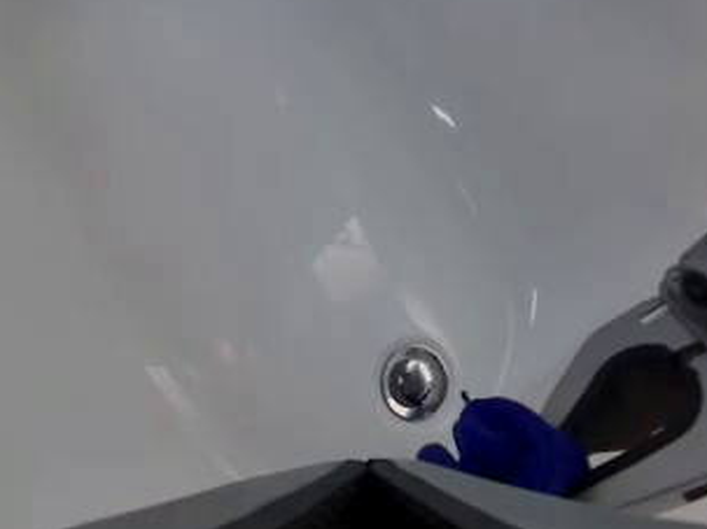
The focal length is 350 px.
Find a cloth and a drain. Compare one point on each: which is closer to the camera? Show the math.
Cloth: at (514, 446), depth ≈ 13.9 cm
Drain: at (416, 383), depth ≈ 31.6 cm
Comparison: 13.9 < 31.6
Closer: cloth
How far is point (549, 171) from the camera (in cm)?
32.9
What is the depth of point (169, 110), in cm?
27.2
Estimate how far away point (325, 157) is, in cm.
31.8
